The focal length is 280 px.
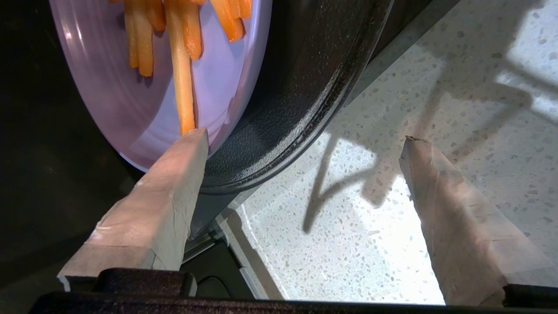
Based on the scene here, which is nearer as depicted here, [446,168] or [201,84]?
[446,168]

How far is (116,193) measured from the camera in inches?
9.06

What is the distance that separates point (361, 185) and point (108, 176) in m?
0.199

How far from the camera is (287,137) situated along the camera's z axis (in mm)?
125

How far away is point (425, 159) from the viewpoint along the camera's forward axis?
10.2cm

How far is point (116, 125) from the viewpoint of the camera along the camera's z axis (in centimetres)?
19.5

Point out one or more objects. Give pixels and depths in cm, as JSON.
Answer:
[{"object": "black turntable", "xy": [296, 87], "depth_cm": 12.0}]

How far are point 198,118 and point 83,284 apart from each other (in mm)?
113

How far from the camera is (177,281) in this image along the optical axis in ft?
0.203

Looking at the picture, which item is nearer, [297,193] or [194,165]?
[194,165]

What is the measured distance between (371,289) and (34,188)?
0.255 meters

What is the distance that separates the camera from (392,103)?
0.526ft

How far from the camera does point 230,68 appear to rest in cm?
14.2

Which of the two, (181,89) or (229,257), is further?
(229,257)

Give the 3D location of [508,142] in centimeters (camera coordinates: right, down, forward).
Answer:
(11.0, -0.8, 13.2)

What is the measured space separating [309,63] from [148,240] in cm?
8.7

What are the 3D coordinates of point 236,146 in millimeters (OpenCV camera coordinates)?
(-23, -7, 151)

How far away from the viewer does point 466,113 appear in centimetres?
14.0
